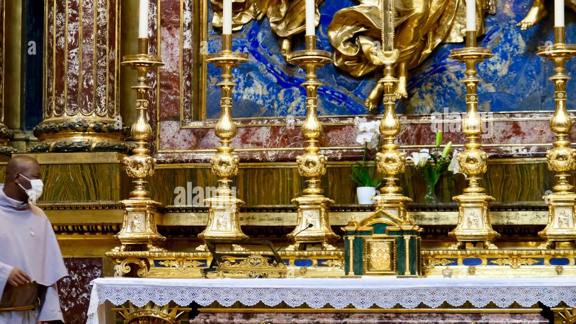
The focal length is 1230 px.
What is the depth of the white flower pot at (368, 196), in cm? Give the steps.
Endpoints: (356, 192), (377, 192)
Physical size ≈ 13.7 cm
Apparent size = 377 − 356 = 21 px
Distance from the camera = focal length × physical size / apparent size = 1230 × 13.7 / 21 = 802.4 cm
